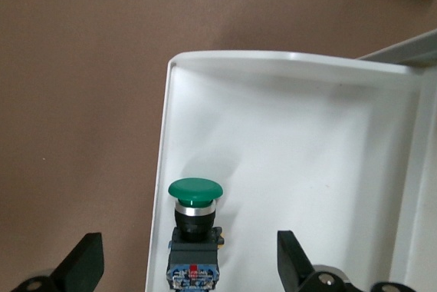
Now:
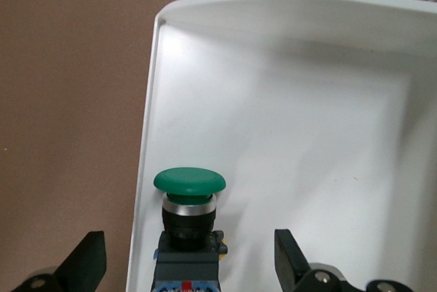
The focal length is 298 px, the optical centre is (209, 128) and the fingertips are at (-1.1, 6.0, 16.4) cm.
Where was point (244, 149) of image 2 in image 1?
[238, 163]
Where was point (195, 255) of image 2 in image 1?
[200, 245]
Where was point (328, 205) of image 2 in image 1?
[305, 207]
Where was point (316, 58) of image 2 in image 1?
[295, 92]
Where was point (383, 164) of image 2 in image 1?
[350, 174]
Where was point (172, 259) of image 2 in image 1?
[182, 248]
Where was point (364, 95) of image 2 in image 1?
[334, 119]
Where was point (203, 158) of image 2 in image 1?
[206, 170]
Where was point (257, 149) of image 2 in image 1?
[248, 163]
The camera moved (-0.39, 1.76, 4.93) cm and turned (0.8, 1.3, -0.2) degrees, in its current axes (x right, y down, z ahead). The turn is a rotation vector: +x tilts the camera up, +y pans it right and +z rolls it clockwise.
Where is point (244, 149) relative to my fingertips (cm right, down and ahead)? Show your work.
Match in image 1: (238, 163)
Lens distortion: small
Corrected for the turn = (238, 163) rotated by (-0.8, -1.3, 0.2) degrees = (231, 167)
Disparity in y = 167 − 149 = 18 px
Pixels from centre = 167 − 128 = 39 px
Depth = (focal length × move down − pixels from centre × move ahead) ÷ disparity = (298 × 1.76 − 39 × 4.93) ÷ 18 = (524.48 − 192.27) ÷ 18 = 332.21 ÷ 18 = 18.5 cm
Right of the camera = (x − centre x) × depth ÷ focal length = (244 − 209) × 18.5 ÷ 298 = 2.2 cm
Down from the camera = (y − centre y) × depth ÷ focal length = (149 − 128) × 18.5 ÷ 298 = 1.3 cm
Offset = (right, down, depth) − fingertips = (2.2, 1.3, 18.5) − (-1.1, 6.0, 16.4) = (3.3, -4.7, 2.1) cm
Is that point where the fingertips would close? no
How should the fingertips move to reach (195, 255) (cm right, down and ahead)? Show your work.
Match in image 1: (200, 245)
Lens distortion: small
Corrected for the turn = (200, 245) rotated by (-0.8, -1.3, 0.2) degrees = (193, 250)
Disparity in y = 250 − 255 = -5 px, too small to triangulate
Depth ≈ 15.2 cm
Right of the camera = (x − centre x) × depth ÷ focal length = (195 − 209) × 15.2 ÷ 298 = -0.7 cm
Down from the camera = (y − centre y) × depth ÷ focal length = (255 − 128) × 15.2 ÷ 298 = 6.5 cm
Offset = (right, down, depth) − fingertips = (-0.7, 6.5, 15.2) − (-1.1, 6.0, 16.4) = (0.4, 0.5, -1.2) cm
Is that point where the fingertips would close? yes
